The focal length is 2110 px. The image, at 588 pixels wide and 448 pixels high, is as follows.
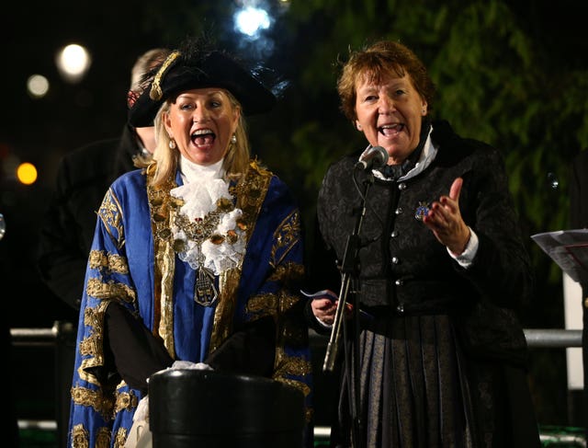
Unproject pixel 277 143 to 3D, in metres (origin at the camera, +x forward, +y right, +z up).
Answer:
(19.73, -0.15, 0.75)

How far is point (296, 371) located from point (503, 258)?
1166 mm

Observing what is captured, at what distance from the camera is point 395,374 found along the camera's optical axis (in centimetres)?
721

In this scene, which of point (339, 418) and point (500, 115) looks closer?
point (339, 418)

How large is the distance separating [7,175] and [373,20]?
12.8m

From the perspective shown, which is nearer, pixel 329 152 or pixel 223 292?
pixel 223 292

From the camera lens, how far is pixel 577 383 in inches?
439

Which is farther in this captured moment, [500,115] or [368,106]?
[500,115]

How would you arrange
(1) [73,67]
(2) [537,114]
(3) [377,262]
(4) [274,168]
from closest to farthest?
(3) [377,262] < (2) [537,114] < (4) [274,168] < (1) [73,67]

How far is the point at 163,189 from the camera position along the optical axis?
317 inches

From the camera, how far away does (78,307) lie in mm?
9816

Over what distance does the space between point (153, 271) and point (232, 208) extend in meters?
0.45

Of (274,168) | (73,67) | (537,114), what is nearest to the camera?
(537,114)

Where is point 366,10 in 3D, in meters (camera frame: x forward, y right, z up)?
(17.34, 0.59, 1.75)

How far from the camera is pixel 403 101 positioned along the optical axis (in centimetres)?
765

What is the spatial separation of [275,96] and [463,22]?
7912 millimetres

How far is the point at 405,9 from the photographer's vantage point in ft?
54.9

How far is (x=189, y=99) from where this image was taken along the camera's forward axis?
26.0ft

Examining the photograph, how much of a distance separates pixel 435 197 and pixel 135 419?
4.29 feet

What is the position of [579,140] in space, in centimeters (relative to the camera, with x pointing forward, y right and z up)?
(1524, 206, 60)

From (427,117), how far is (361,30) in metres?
9.49

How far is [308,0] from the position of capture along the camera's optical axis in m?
18.2

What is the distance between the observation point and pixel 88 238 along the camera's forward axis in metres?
10.1
